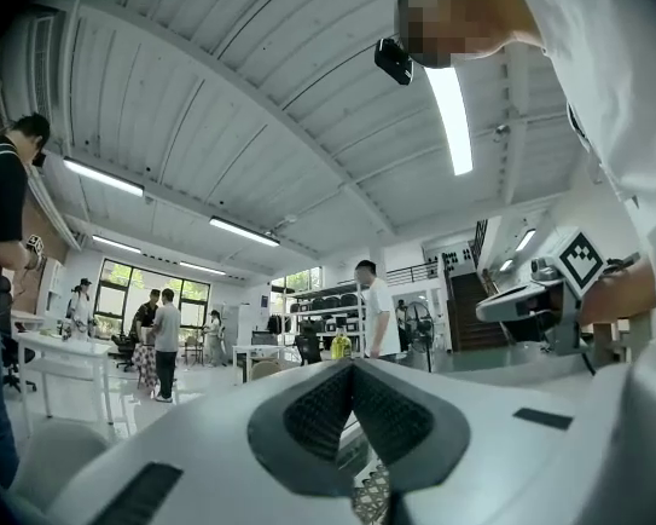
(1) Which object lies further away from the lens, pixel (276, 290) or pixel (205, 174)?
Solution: Pixel (276, 290)
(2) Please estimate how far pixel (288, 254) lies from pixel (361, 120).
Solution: 3.49 meters
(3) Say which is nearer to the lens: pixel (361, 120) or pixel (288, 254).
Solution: Pixel (361, 120)
